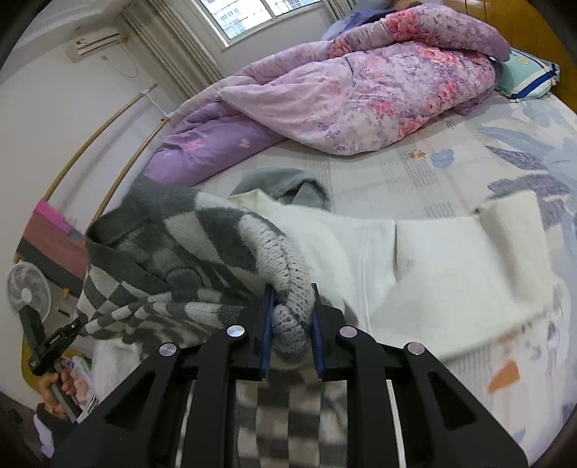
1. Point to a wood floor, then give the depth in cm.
This image doesn't seem to have a wood floor in it.
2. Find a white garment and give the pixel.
450,273
